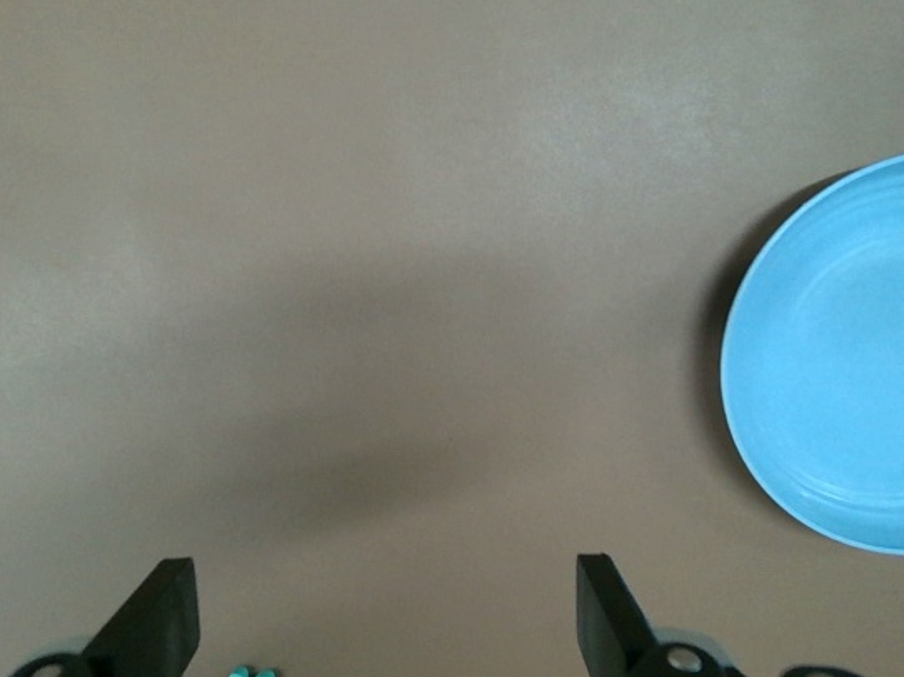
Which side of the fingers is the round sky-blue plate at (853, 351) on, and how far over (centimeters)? right 22.7
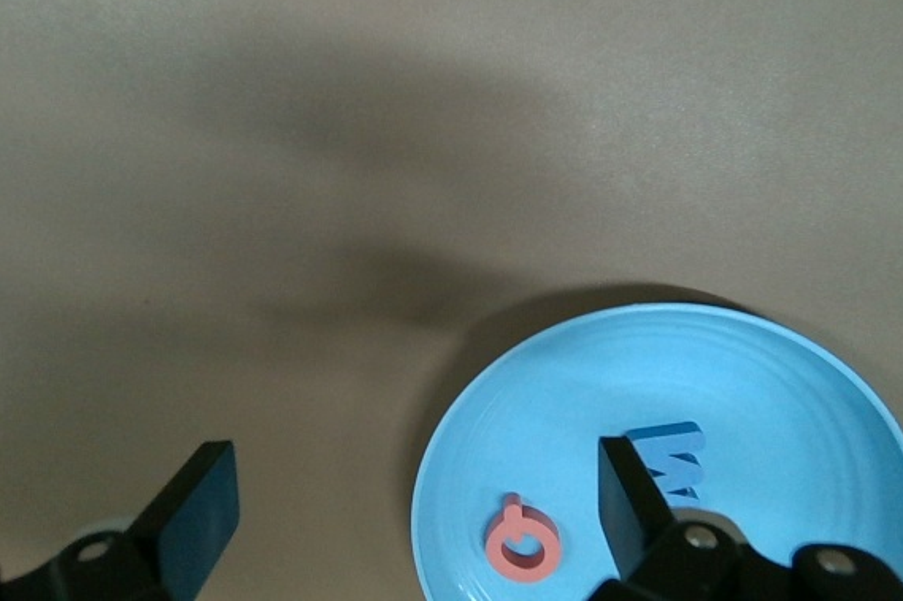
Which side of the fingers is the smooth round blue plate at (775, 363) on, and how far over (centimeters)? right 13.5
